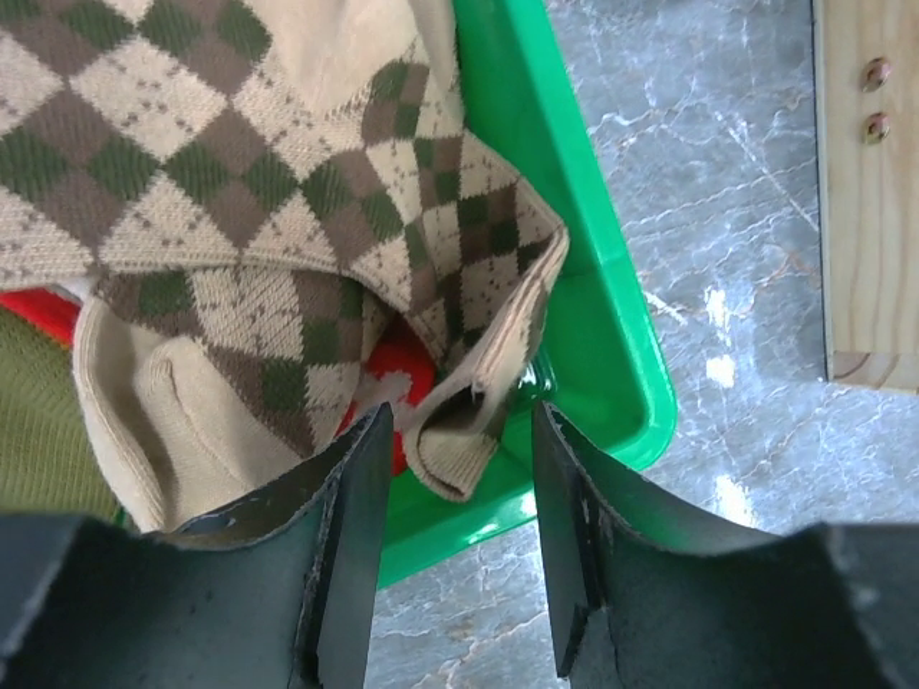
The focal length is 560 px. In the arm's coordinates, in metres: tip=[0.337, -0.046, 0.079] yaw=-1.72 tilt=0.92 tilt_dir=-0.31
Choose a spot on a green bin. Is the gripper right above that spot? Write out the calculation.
Green bin: at (603, 346)
Where the gripper would land: (455, 414)
Gap right in the picture ≈ 0.049 m
Gap up in the picture ≈ 0.019 m
Picture right, in the arm's axes = (cos(yaw), sin(yaw)) = (cos(-1.72), sin(-1.72)) = (-0.149, -0.989)
Picture up, in the arm's axes = (-sin(yaw), cos(yaw)) = (0.989, -0.149)
Move = gap right × picture right + gap up × picture up = 0.049 × (-0.149, -0.989) + 0.019 × (0.989, -0.149) = (0.011, -0.051) m
Goal = tip + move = (0.337, -0.046) + (0.011, -0.051) = (0.348, -0.097) m
Length of the move = √(0.011² + (-0.051)²) = 0.052 m
Lined up (within 0.02 m)? 0.052 ≥ 0.02, so no
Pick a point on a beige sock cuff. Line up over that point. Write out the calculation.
Beige sock cuff: at (460, 452)
Where the gripper would land: (455, 414)
Gap right in the picture ≈ 0.002 m
Gap up in the picture ≈ -0.012 m
Picture right, in the arm's axes = (cos(yaw), sin(yaw)) = (cos(-1.72), sin(-1.72)) = (-0.149, -0.989)
Picture up, in the arm's axes = (-sin(yaw), cos(yaw)) = (0.989, -0.149)
Move = gap right × picture right + gap up × picture up = 0.002 × (-0.149, -0.989) + (-0.012) × (0.989, -0.149) = (-0.012, 0.000) m
Goal = tip + move = (0.337, -0.046) + (-0.012, 0.000) = (0.325, -0.046) m
Length of the move = √((-0.012)² + 0.000²) = 0.012 m
Lined up before the move (within 0.02 m)? 0.012 < 0.02, so yes
